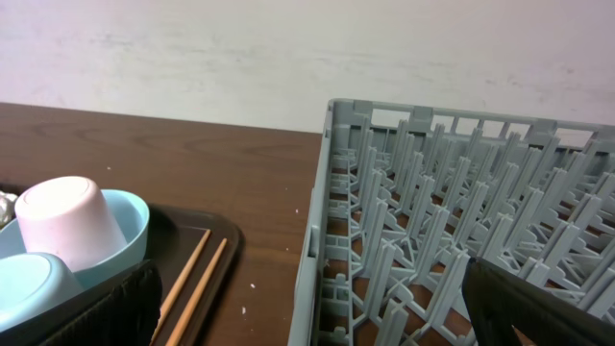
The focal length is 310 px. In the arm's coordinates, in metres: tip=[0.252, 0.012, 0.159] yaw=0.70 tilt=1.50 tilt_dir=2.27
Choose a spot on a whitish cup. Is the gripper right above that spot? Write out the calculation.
Whitish cup: at (69, 227)
Where the gripper would land: below the image
Gap right in the image ≈ -0.182 m
Gap up in the image ≈ 0.125 m
Image right, in the arm's axes = (cos(yaw), sin(yaw)) = (cos(0.70), sin(0.70)) = (0.765, 0.644)
Image up, in the arm's axes = (-sin(yaw), cos(yaw)) = (-0.644, 0.765)
Move = gap right * image right + gap up * image up = -0.182 * (0.765, 0.644) + 0.125 * (-0.644, 0.765) = (-0.220, -0.022) m
New position = tip + move = (0.252, 0.012) + (-0.220, -0.022) = (0.032, -0.010) m
Distance to move = sqrt((-0.220)^2 + (-0.022)^2) = 0.221 m
Lined up (within 0.02 m)? 0.221 >= 0.02, so no
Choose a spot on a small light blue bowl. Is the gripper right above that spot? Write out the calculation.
Small light blue bowl: at (129, 208)
Where the gripper would land: below the image
Gap right in the image ≈ -0.172 m
Gap up in the image ≈ 0.187 m
Image right, in the arm's axes = (cos(yaw), sin(yaw)) = (cos(0.70), sin(0.70)) = (0.765, 0.644)
Image up, in the arm's axes = (-sin(yaw), cos(yaw)) = (-0.644, 0.765)
Move = gap right * image right + gap up * image up = -0.172 * (0.765, 0.644) + 0.187 * (-0.644, 0.765) = (-0.252, 0.032) m
New position = tip + move = (0.252, 0.012) + (-0.252, 0.032) = (0.000, 0.044) m
Distance to move = sqrt((-0.252)^2 + 0.032^2) = 0.254 m
Lined up (within 0.02 m)? 0.254 >= 0.02, so no
